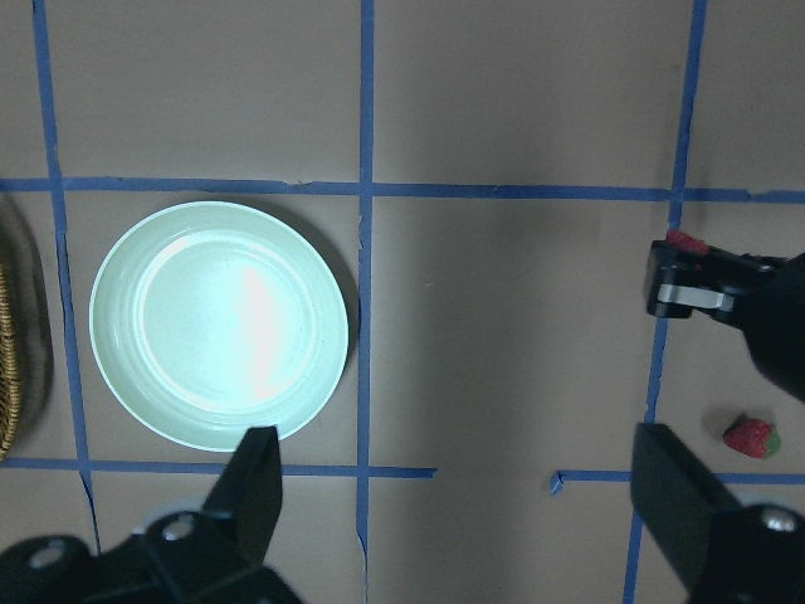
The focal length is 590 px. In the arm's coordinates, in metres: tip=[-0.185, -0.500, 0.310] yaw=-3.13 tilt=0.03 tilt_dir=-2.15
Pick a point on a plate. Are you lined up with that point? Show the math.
Plate: at (219, 330)
Spot straight below the gripper: (430, 277)
Offset right in the image ≈ -0.169 m
Offset up in the image ≈ -0.040 m
Image right, in the arm's axes = (cos(yaw), sin(yaw)) = (cos(-3.13), sin(-3.13)) = (-1.000, -0.012)
Image up, in the arm's axes = (-sin(yaw), cos(yaw)) = (0.012, -1.000)
Move = offset right × image right + offset up × image up = -0.169 × (-1.000, -0.012) + (-0.040) × (0.012, -1.000) = (0.169, 0.042) m
Target = tip + move = (-0.185, -0.500) + (0.169, 0.042) = (-0.016, -0.458) m
Length of the move = √(0.169² + 0.042²) = 0.174 m
Lined up (within 0.02 m)? 0.174 ≥ 0.02, so no
